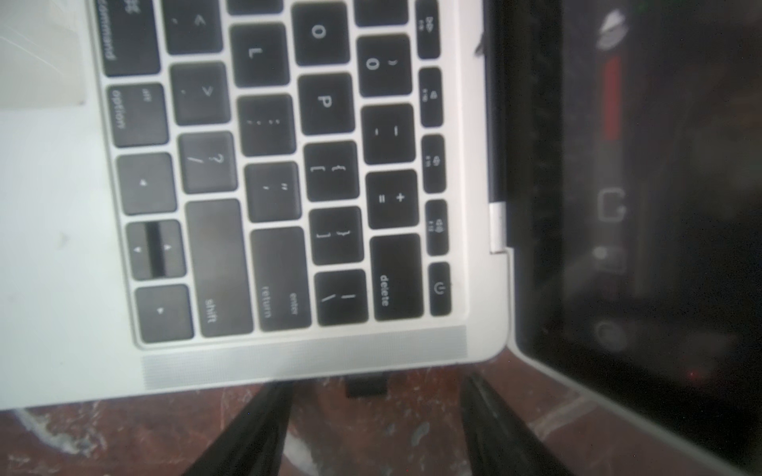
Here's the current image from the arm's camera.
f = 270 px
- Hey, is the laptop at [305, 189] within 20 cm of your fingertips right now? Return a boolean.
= true
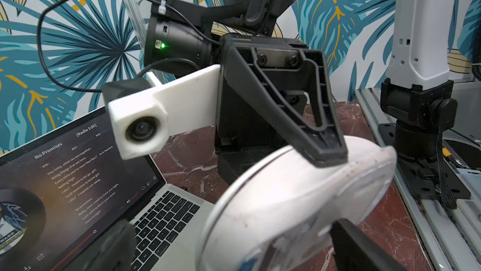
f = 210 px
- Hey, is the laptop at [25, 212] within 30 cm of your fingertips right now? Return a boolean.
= false
